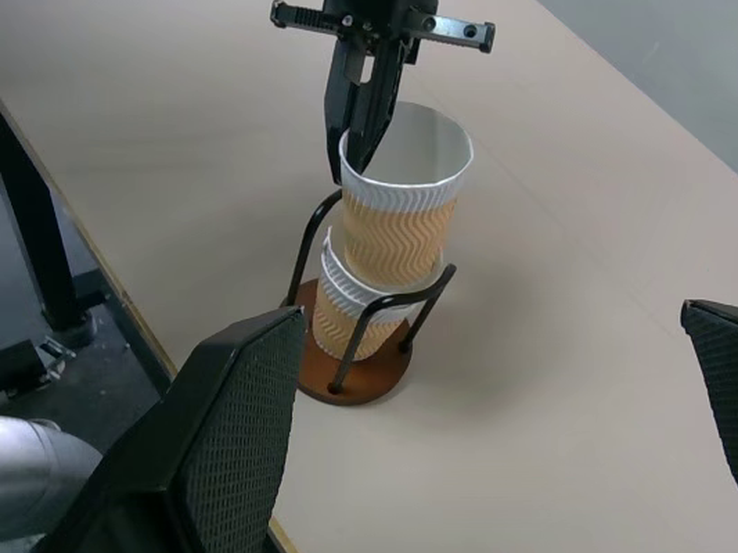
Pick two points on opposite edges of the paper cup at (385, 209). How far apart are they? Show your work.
Real size ~ 10.3 cm
Opposite edges: (362, 280), (421, 106)
Apparent size = sqrt((421 - 362)**2 + (280 - 106)**2) = 184 px
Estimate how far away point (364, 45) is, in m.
0.273
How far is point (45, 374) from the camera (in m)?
0.971
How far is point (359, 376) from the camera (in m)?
0.375
